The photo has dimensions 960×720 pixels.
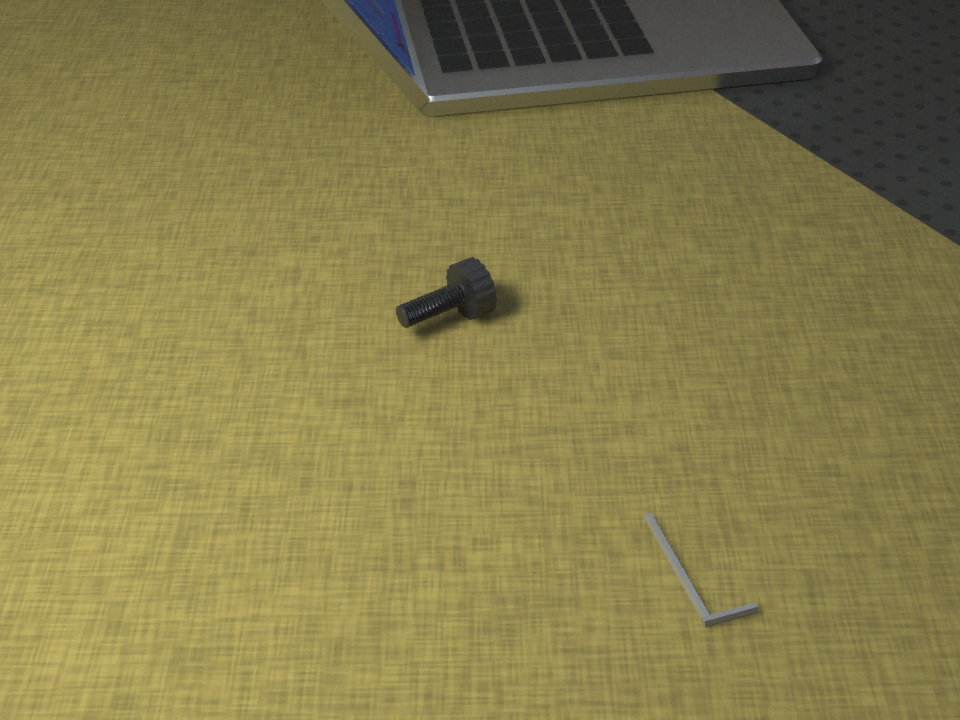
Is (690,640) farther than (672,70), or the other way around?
(672,70)

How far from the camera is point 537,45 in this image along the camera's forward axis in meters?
0.70

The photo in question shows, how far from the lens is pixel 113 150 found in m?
0.66

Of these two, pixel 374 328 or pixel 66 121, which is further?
pixel 66 121

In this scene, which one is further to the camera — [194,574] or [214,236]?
[214,236]

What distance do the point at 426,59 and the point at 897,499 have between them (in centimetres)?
35.0

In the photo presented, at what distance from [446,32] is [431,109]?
0.07m

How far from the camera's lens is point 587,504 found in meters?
0.47

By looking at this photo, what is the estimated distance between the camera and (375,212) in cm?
61.2

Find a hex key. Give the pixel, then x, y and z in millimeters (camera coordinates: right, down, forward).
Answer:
[690,586], at (69, 74, 439)

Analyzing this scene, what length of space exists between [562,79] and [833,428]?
26.0 centimetres

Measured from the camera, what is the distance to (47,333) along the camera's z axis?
54.9cm

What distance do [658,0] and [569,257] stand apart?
23.1 centimetres

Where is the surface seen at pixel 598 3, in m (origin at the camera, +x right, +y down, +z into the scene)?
(0.065, -0.196, 0.740)

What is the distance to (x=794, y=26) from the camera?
718 millimetres

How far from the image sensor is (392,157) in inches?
25.51

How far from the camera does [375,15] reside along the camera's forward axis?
0.66 m

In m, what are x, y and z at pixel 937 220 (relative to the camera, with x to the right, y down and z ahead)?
(0.204, -0.062, 0.599)
